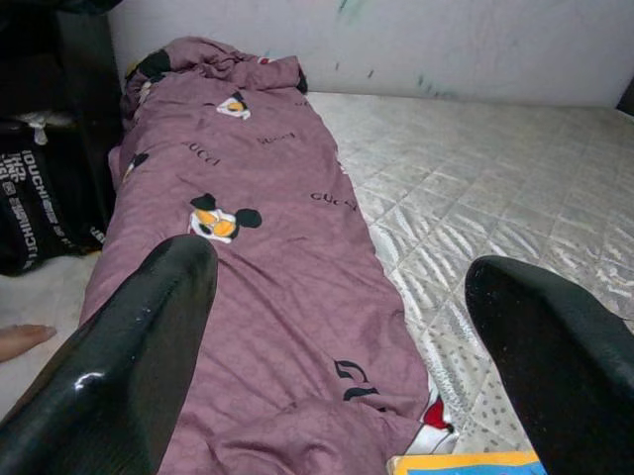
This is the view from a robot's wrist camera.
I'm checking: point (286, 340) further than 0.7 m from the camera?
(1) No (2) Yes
1
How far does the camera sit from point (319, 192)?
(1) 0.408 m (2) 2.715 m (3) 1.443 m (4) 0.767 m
4
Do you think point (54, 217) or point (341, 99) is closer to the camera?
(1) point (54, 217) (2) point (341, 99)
1
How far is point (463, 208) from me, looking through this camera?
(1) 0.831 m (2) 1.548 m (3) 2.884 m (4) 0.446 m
1
